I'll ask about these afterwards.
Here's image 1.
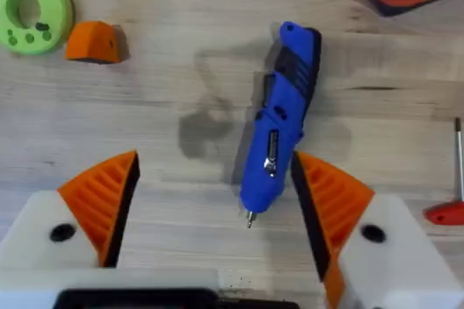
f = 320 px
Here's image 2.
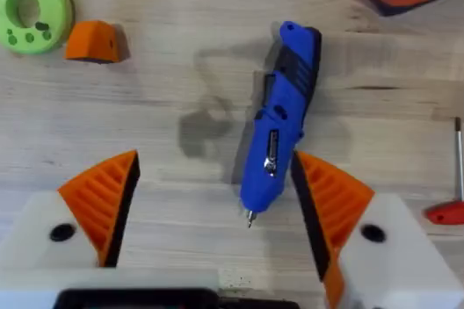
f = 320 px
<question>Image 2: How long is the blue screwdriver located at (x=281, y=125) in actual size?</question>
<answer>My estimate is 200mm.</answer>
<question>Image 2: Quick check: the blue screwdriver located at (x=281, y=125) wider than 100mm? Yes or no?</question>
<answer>No.</answer>
